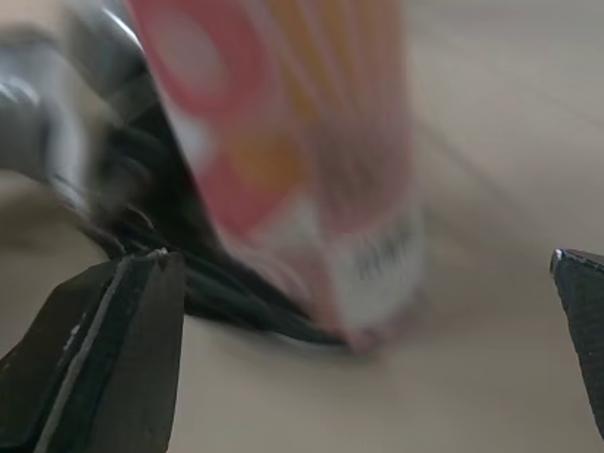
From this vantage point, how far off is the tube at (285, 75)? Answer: About 13.6 cm
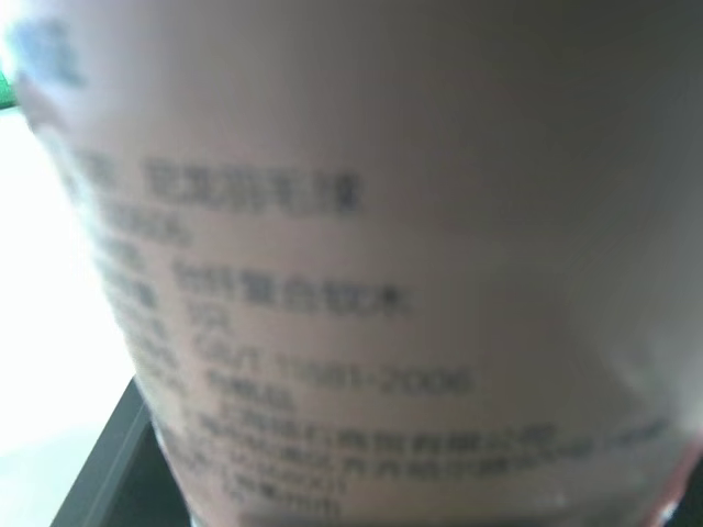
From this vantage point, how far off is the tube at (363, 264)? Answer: About 4.6 cm
